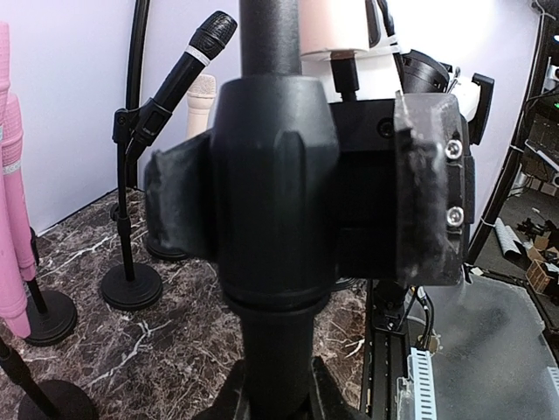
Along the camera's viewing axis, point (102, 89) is 649 millimeters out.
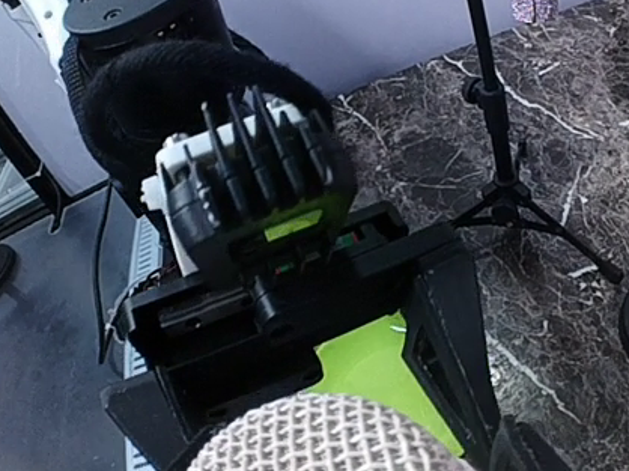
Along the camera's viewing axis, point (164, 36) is 162 millimeters out.
